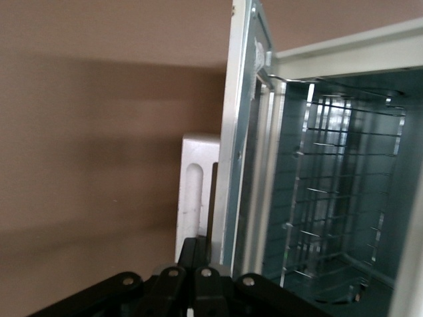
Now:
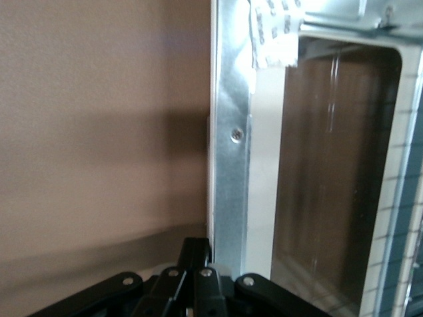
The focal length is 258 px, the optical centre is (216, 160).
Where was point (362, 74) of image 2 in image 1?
hidden
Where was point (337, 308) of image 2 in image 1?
hidden
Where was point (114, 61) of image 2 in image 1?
[45, 84]
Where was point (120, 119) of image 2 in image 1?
[48, 122]
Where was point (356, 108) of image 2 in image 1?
hidden
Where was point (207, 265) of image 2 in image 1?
on the gripper
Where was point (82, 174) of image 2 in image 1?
[17, 157]
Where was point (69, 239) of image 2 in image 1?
[3, 203]
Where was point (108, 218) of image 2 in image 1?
[35, 189]
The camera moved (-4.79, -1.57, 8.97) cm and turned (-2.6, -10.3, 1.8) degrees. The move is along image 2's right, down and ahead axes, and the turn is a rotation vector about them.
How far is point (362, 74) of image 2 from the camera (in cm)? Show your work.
Same point in image 1: hidden, so can't triangulate
Depth by eye ≈ 19.5 cm
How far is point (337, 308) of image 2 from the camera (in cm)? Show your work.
Same point in image 1: hidden, so can't triangulate
Depth by eye ≈ 24.1 cm
